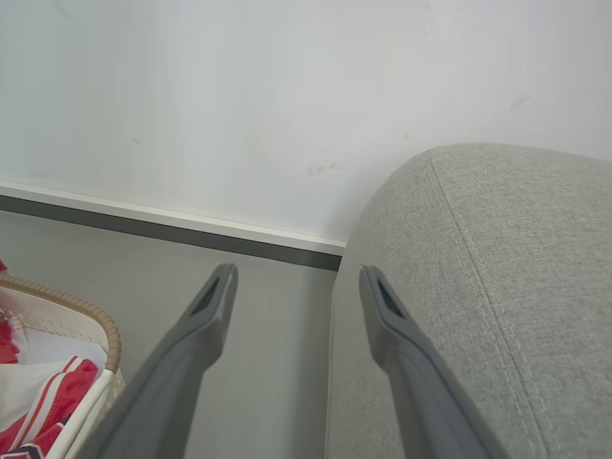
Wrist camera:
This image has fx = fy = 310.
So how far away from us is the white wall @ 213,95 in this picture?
about 0.430 m
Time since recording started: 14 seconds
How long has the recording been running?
It has been running for 14 seconds.
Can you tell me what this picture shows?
A gripper's two fingers reach into a room corner with a rounded grey upholstered piece on the right, a basket of red and white fabric on the left, and a white wall behind.
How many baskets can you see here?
There is one basket.
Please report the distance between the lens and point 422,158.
about 0.304 m
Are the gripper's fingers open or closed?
The gripper's fingers are open.
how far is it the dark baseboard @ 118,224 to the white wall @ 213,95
about 0.325 m
